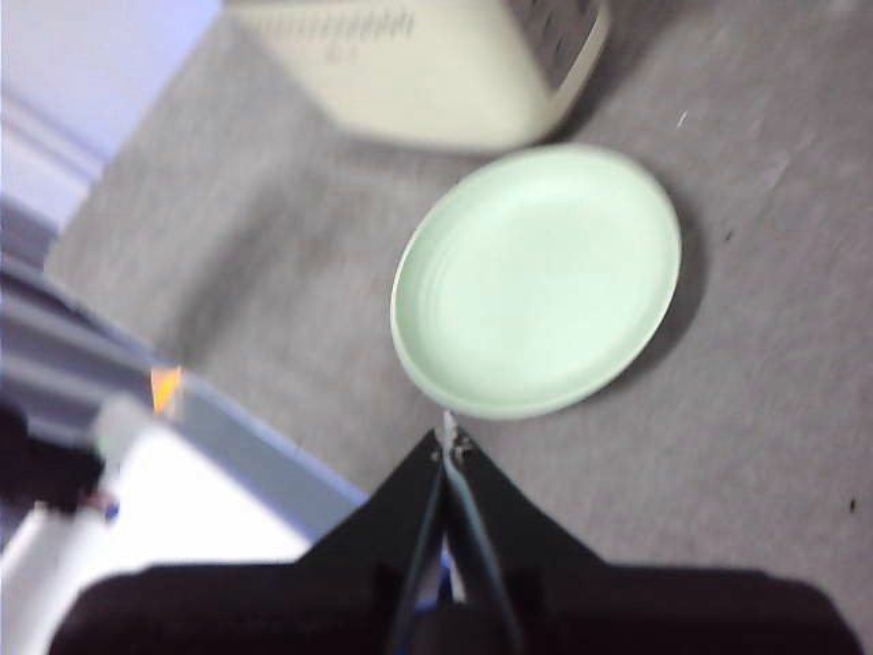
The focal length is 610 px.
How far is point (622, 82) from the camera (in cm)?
46.0
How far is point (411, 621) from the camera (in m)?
0.075
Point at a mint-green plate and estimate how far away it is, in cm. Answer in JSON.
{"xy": [540, 280], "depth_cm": 42.2}
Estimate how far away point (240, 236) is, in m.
0.607
